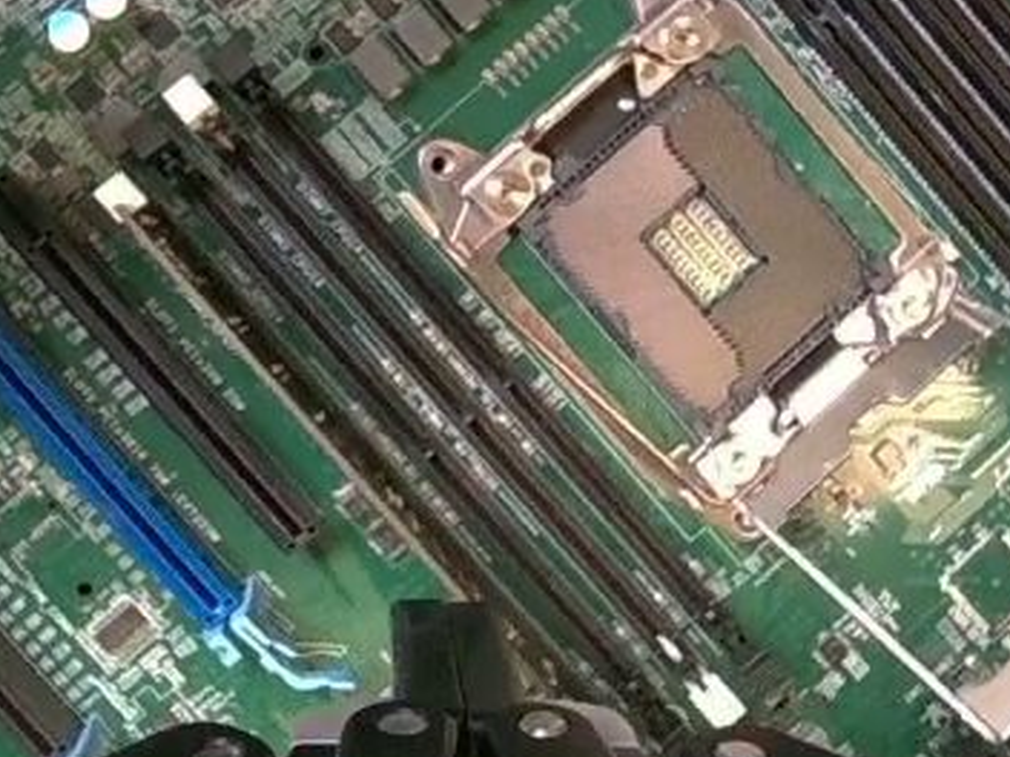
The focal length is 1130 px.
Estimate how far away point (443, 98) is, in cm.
22.5
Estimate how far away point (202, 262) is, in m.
0.221
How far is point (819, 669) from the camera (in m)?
0.228
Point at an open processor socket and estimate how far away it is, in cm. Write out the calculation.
Position in the image: (692, 236)
Edges: (559, 371), (840, 118)
Size in pixels = sqrt((840 - 559)^2 + (371 - 118)^2) = 378 px
True size: about 7.8 cm
Depth = focal length * true size / size in pixels = 1130 * 7.8 / 378 = 23.3 cm
